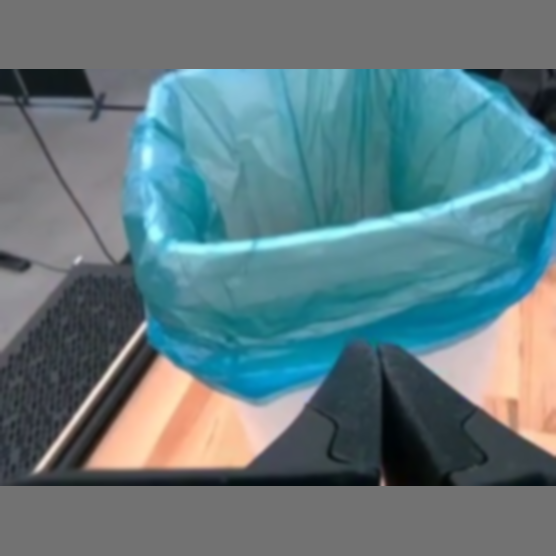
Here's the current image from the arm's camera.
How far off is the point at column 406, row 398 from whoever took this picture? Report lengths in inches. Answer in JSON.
{"result_in": 3.0}
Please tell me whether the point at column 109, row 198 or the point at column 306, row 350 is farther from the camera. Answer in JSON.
{"result": "point at column 109, row 198"}
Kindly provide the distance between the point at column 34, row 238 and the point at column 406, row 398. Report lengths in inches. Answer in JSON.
{"result_in": 97.8}
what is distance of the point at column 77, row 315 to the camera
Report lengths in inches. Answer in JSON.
{"result_in": 37.1}
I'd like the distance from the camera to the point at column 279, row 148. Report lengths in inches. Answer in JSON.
{"result_in": 12.4}
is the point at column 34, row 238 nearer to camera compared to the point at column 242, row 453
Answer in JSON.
{"result": false}
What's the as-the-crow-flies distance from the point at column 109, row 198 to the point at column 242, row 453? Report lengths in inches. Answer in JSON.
{"result_in": 87.7}
